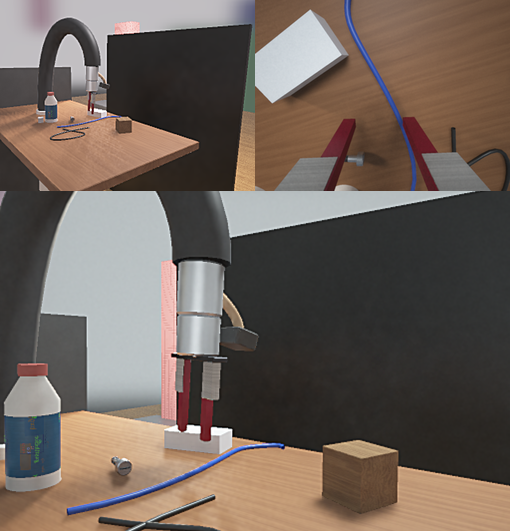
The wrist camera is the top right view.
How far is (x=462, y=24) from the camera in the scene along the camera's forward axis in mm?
141

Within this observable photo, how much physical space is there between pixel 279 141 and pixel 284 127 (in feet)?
0.089

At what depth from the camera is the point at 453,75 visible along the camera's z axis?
0.158 m

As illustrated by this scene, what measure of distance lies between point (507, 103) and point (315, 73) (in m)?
0.250

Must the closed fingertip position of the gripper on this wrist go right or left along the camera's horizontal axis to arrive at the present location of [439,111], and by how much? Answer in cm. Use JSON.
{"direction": "right", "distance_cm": 8.3}

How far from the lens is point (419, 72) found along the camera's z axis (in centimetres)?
15.7

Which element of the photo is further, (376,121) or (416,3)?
(376,121)

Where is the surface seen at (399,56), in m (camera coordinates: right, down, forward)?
(0.021, -0.048, 0.150)

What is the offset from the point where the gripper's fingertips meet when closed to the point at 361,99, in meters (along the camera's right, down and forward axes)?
(-0.026, -0.021, 0.039)

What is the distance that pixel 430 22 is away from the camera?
140 mm

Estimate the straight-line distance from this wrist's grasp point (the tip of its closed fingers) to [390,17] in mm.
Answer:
115

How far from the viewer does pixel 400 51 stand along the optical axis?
0.488ft

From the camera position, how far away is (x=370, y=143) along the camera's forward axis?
0.617 ft

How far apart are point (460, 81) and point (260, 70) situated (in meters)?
0.229

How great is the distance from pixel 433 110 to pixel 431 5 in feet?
0.413

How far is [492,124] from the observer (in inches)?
7.08

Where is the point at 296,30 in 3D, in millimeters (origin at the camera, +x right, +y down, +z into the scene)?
(-80, -61, 116)

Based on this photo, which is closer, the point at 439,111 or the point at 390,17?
the point at 390,17

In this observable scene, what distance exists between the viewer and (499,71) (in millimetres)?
157

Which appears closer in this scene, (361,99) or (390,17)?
(390,17)

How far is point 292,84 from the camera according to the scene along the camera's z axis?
0.131m

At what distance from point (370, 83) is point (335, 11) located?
0.294 feet

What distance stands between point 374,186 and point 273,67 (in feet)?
0.748

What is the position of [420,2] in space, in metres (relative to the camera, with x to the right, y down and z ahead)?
(0.041, -0.101, 0.134)
